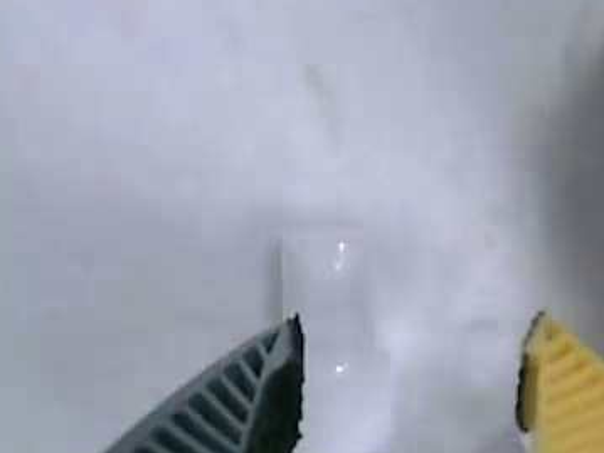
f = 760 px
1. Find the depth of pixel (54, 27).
14.9 centimetres
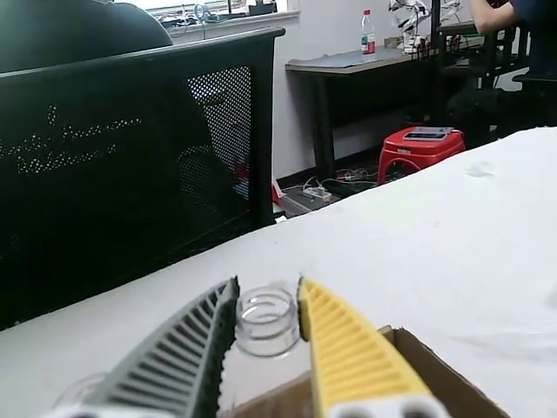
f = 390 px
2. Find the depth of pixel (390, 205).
37.7 centimetres
